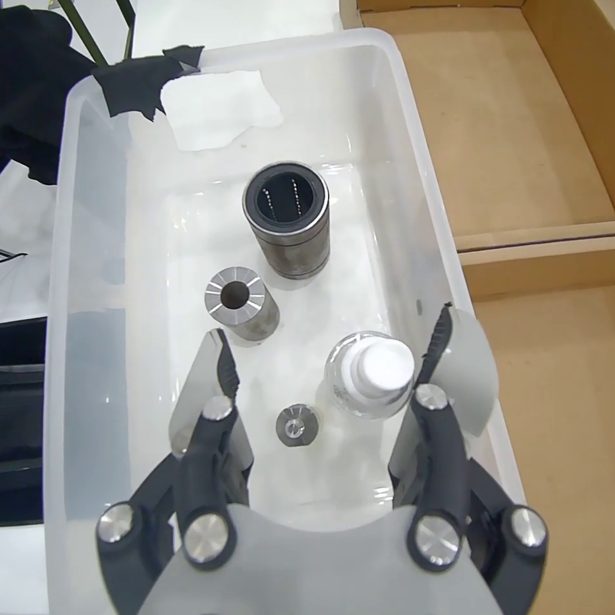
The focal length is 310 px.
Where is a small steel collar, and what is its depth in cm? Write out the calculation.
Location: (296, 425)
Opposite edges: (297, 403), (297, 446)
Size in the image = 446 - 403 = 43 px
Physical size ≈ 2.4 cm
Distance from the camera = focal length * physical size / size in the image = 310 * 2.4 / 43 = 17.3 cm
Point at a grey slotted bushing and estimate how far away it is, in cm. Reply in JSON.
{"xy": [241, 302], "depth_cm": 19.9}
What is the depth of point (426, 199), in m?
0.149
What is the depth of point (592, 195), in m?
0.251
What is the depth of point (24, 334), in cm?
48.3
